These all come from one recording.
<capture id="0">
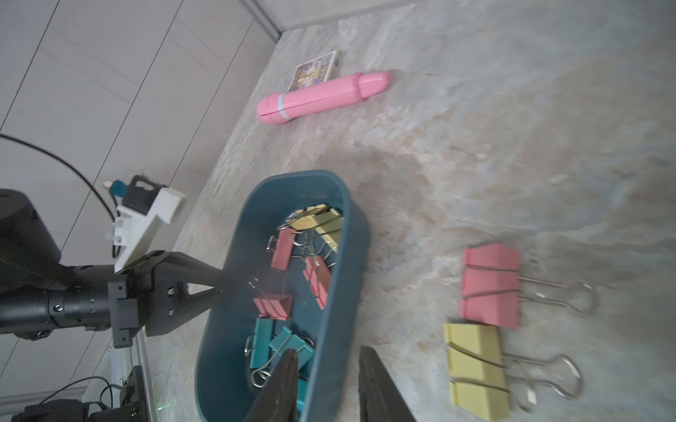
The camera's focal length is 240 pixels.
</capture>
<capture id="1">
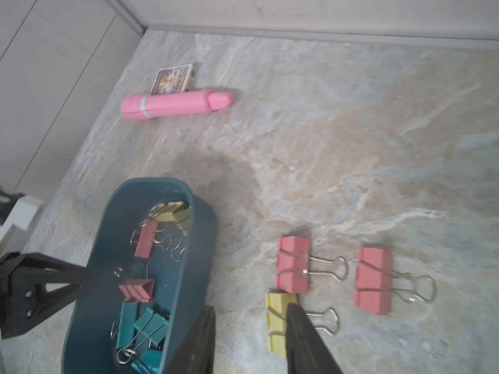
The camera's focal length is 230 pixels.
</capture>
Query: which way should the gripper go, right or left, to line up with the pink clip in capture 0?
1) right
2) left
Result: 1) right
